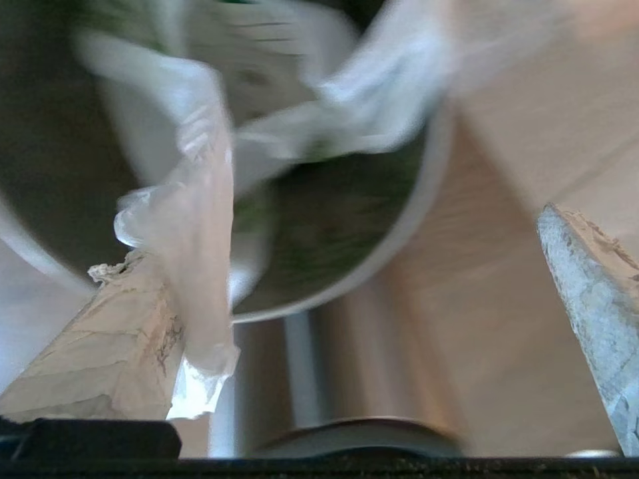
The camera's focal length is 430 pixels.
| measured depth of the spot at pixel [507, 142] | 552 millimeters |
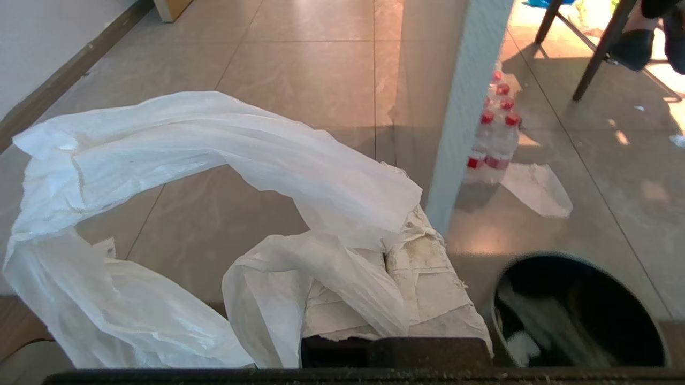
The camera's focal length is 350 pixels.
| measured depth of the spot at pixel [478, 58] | 321 millimeters |
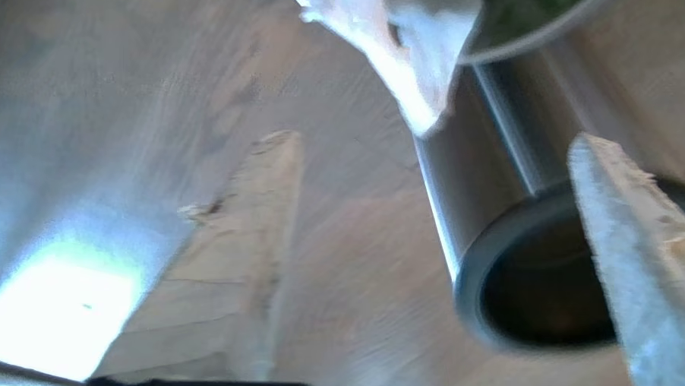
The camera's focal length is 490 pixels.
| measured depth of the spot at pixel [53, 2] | 548 millimeters |
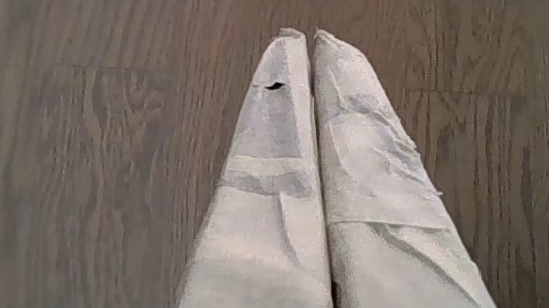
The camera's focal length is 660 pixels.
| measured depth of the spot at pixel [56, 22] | 727 millimeters |
